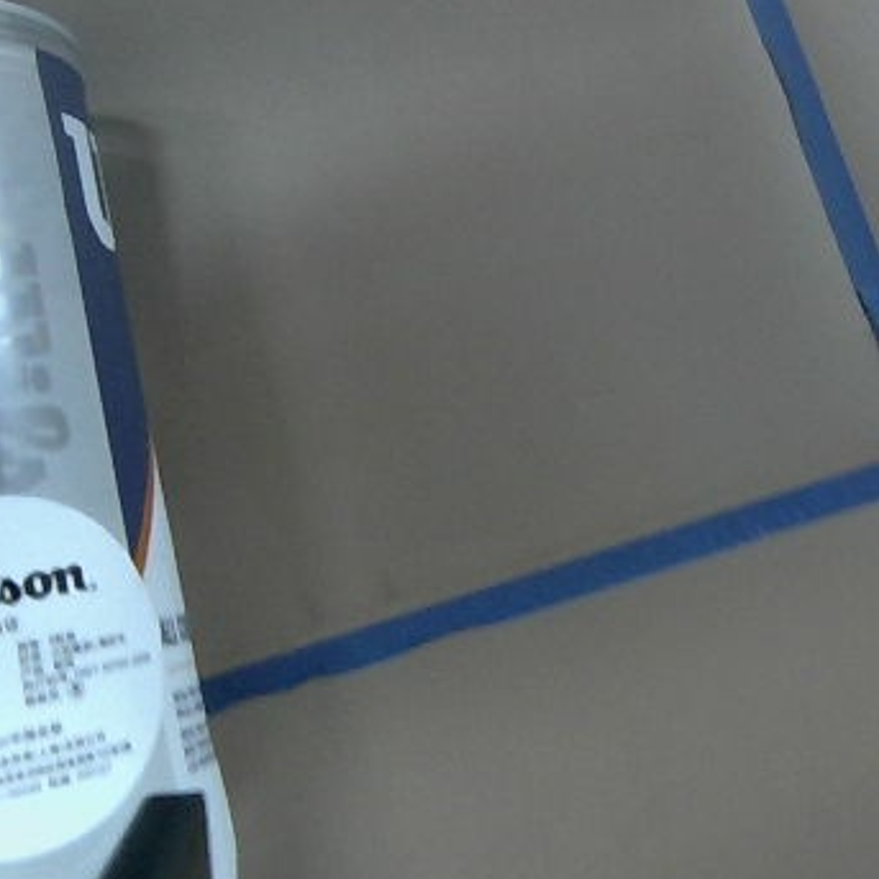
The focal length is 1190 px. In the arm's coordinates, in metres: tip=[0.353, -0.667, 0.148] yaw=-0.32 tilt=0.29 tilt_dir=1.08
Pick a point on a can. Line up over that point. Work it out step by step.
Can: at (42, 818)
Spot straight below the gripper: (506, 719)
Gap right in the image ≈ -0.092 m
Gap up in the image ≈ -0.009 m
Image right, in the arm's axes = (cos(yaw), sin(yaw)) = (cos(-0.32), sin(-0.32)) = (0.949, -0.315)
Image up, in the arm's axes = (-sin(yaw), cos(yaw)) = (0.315, 0.949)
Move = gap right × image right + gap up × image up = -0.092 × (0.949, -0.315) + (-0.009) × (0.315, 0.949) = (-0.090, 0.020) m
Target = tip + move = (0.353, -0.667) + (-0.090, 0.020) = (0.263, -0.647) m
Distance to move = √((-0.090)² + 0.020²) = 0.092 m
Lined up to begin with (within 0.02 m)? 0.092 ≥ 0.02, so no
